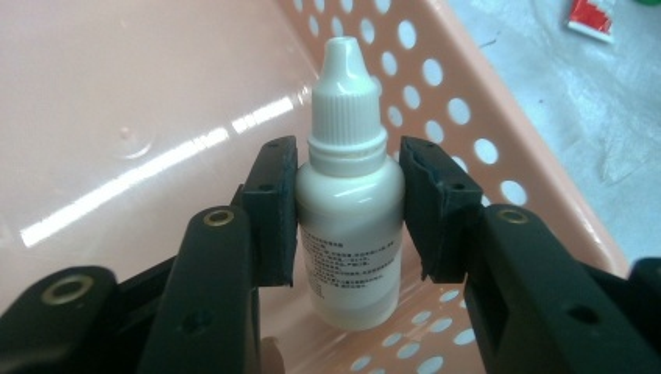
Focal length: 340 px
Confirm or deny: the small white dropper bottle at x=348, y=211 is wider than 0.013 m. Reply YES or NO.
YES
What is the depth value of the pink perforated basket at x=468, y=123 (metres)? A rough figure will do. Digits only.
0.10
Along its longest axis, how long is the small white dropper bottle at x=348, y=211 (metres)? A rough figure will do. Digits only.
0.09
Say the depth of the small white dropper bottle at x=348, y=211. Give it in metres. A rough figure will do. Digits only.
0.09
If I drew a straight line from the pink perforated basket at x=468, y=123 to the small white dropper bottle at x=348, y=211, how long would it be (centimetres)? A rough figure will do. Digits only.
5
